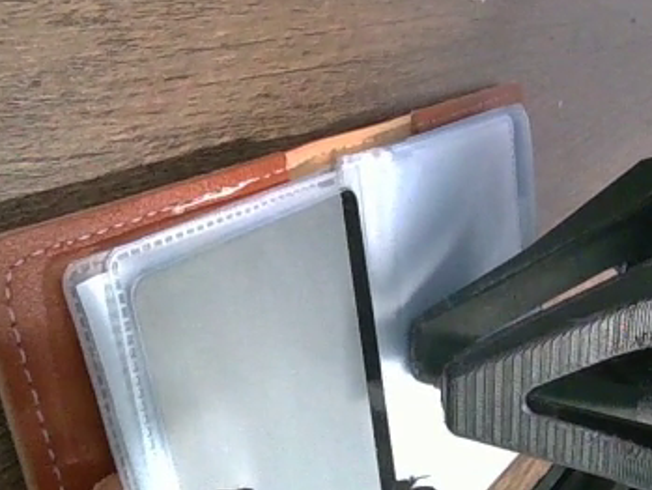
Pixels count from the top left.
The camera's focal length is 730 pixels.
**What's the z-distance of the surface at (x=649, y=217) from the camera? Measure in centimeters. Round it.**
16 centimeters

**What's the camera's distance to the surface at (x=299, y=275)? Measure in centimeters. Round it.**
13 centimeters

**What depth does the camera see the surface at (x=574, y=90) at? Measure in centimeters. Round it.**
24 centimeters

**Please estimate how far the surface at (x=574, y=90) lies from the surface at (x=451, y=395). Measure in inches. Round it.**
6 inches

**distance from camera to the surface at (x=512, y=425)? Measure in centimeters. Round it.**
14 centimeters

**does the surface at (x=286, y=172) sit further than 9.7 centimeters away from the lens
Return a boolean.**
true

